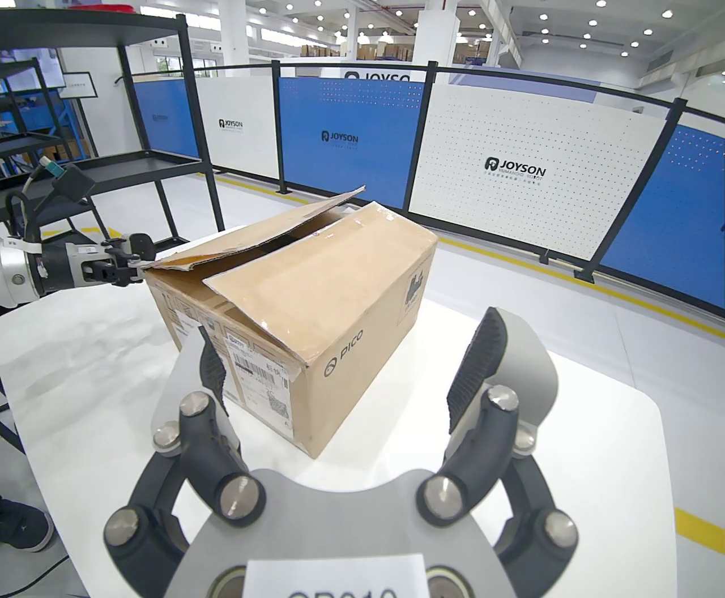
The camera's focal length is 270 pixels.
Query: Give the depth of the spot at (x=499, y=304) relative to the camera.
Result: I'd say 1.524 meters.
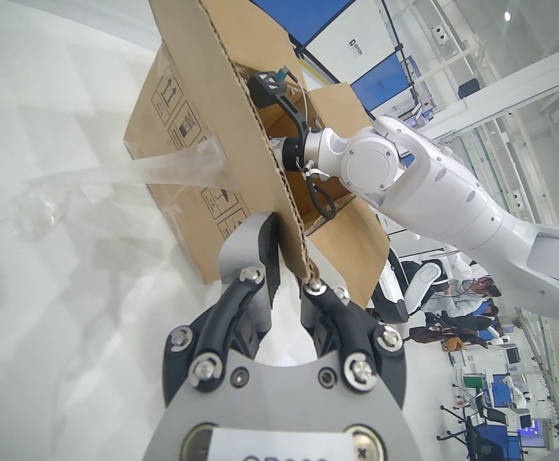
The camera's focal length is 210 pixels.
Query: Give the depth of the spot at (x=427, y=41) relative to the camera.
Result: I'd say 5.389 meters.
